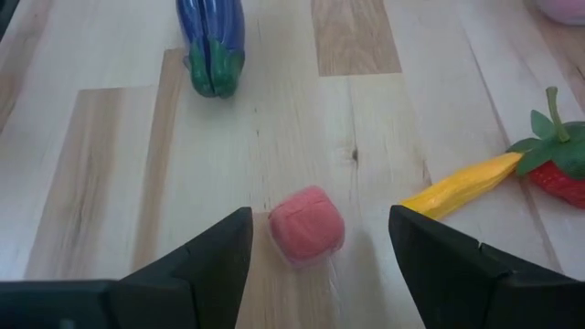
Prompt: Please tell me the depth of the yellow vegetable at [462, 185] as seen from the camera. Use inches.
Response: The depth is 4.9 in.

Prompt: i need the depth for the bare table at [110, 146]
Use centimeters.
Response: Maybe 14.5 cm.

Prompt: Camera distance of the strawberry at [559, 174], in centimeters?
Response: Approximately 11.7 cm.

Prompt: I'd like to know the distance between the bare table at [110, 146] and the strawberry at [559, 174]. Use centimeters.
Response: About 19.9 cm.

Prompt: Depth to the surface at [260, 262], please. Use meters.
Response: Looks like 0.123 m.

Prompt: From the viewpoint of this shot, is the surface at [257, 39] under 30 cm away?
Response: yes

